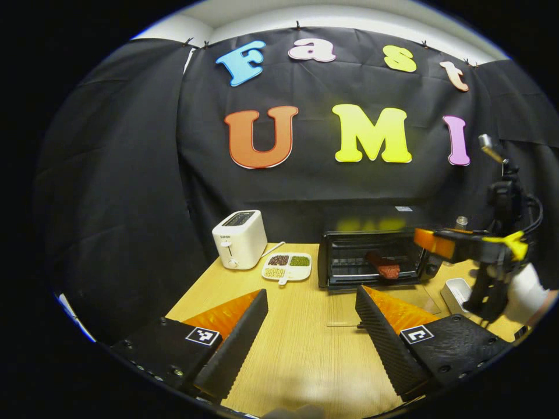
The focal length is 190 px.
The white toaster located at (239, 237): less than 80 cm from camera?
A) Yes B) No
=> A
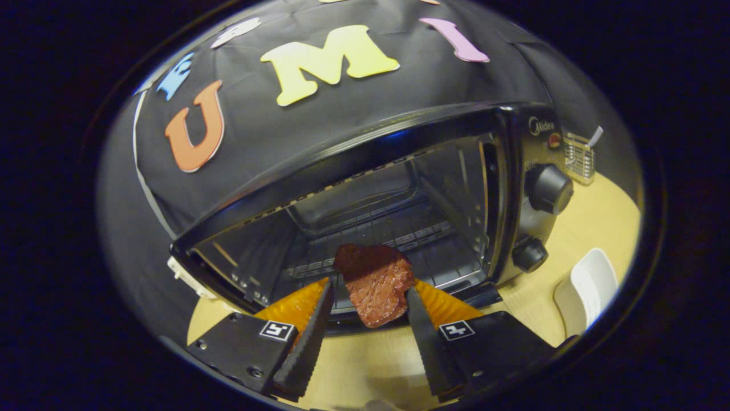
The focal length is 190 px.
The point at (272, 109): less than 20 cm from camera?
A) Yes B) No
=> B
